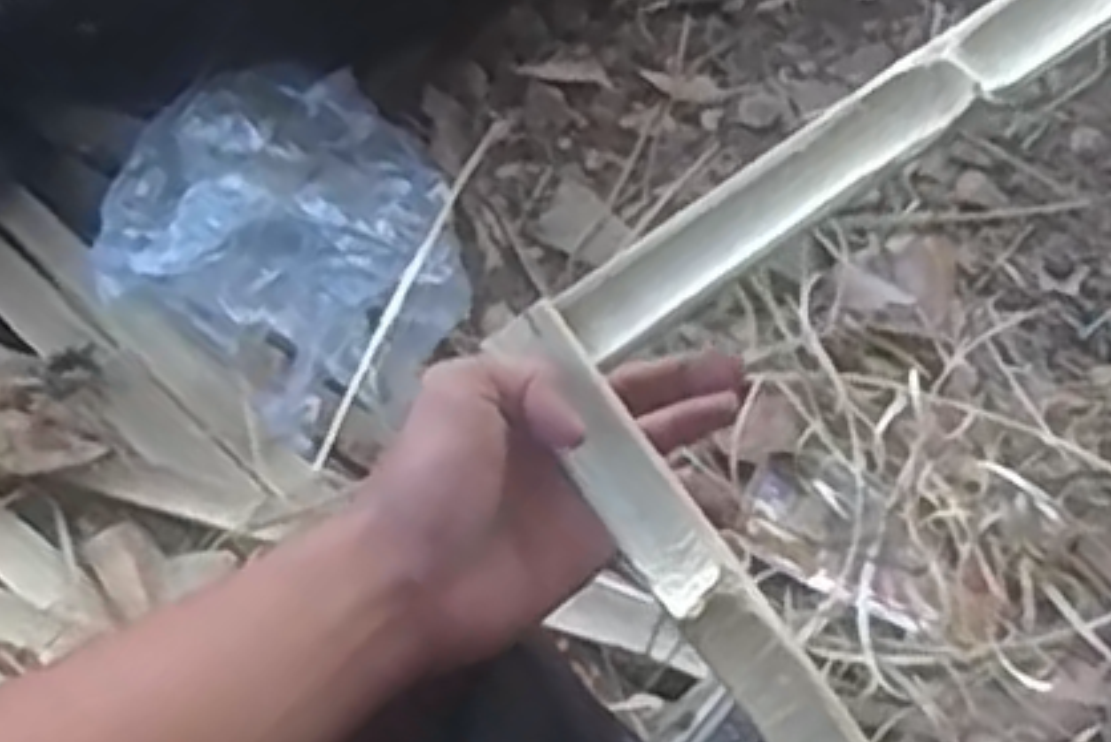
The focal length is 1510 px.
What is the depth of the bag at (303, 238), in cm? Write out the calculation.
Opposite edges: (147, 123), (430, 361)
Actual span ≈ 18.7 cm
Span in pixels = √((430 - 147)² + (361 - 123)²) = 370 px
Depth = focal length · actual span / span in pixels = 1510 · 18.7 / 370 = 76.3 cm
